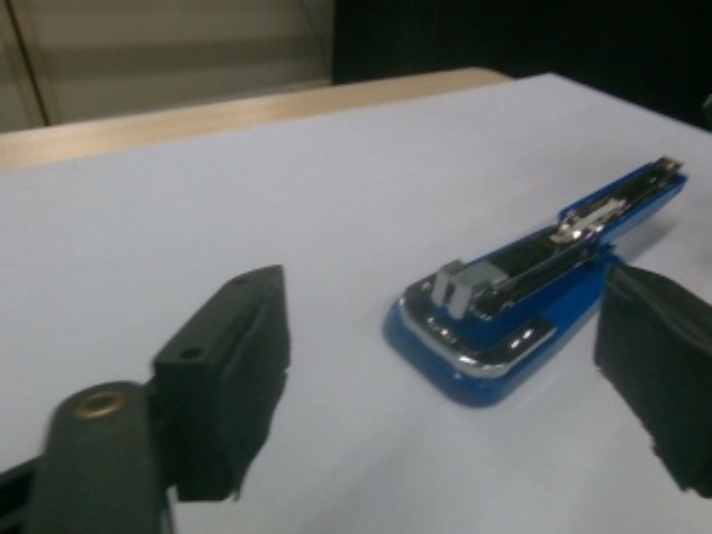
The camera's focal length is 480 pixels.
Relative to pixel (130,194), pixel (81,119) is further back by 110.1 cm.
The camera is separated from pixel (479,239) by 26.3 cm.
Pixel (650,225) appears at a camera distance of 29.6 cm.
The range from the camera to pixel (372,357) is 19.1 cm.
